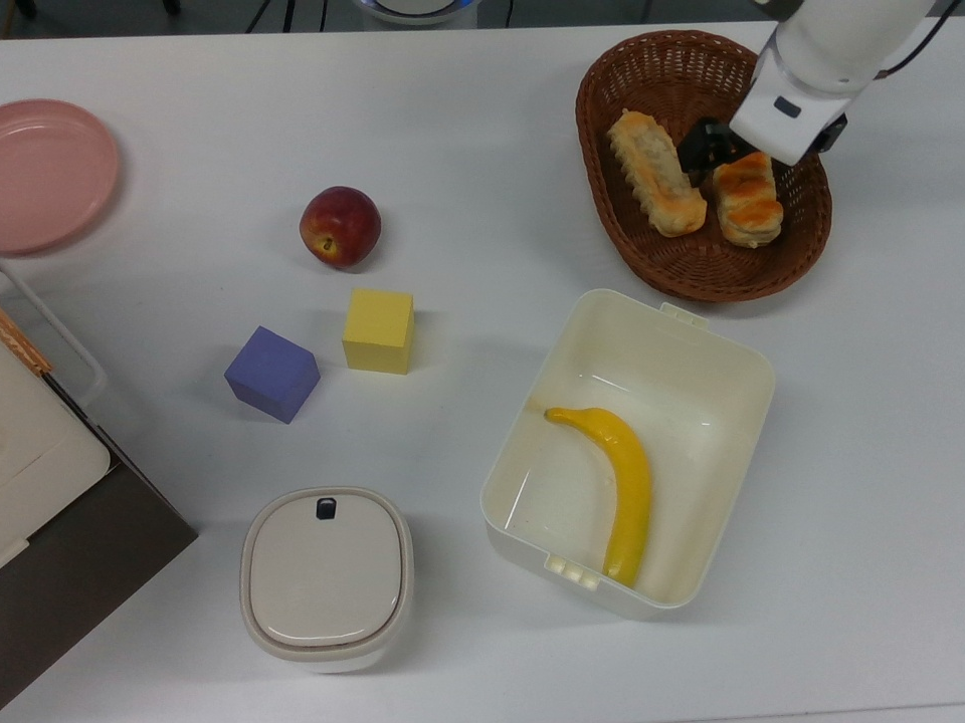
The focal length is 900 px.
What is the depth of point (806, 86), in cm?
70.7
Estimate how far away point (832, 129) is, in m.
0.841
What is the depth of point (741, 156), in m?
0.850
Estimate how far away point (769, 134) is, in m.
0.719
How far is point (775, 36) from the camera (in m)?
0.716
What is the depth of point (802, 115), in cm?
71.6
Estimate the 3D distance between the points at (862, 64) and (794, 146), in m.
0.076
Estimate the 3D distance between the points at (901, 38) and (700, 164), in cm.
24.9
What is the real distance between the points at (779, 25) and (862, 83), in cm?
8.0
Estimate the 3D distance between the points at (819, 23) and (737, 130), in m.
0.105
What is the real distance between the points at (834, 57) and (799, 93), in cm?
4.9
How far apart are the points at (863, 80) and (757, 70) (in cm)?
8.3
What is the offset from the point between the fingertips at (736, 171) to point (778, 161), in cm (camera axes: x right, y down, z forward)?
4.3, -1.0, -0.2
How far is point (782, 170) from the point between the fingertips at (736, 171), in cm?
4.6
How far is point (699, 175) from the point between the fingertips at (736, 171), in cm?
5.3
